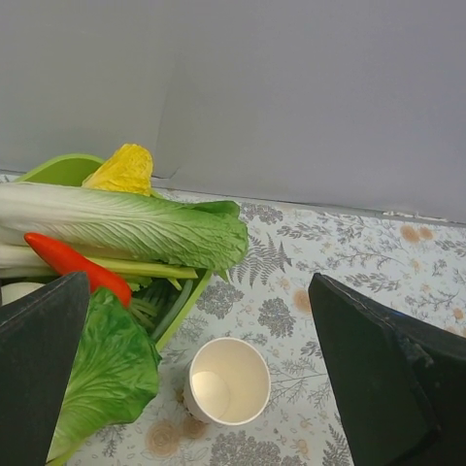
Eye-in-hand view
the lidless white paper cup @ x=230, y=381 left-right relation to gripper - Right
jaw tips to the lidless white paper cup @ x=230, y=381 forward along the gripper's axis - 8.6 centimetres
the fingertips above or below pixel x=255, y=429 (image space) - Above
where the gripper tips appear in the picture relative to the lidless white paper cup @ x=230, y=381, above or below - Above
